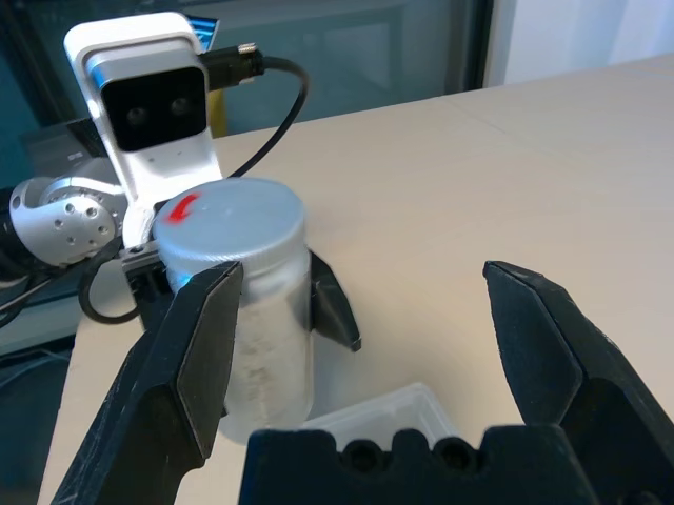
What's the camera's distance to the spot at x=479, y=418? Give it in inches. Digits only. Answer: 11
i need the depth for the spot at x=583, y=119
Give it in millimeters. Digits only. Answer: 671
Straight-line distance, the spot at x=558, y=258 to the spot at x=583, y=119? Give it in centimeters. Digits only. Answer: 40
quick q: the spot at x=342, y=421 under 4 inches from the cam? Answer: no
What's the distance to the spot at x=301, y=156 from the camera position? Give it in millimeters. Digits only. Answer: 663
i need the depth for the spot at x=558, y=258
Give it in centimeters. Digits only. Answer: 40
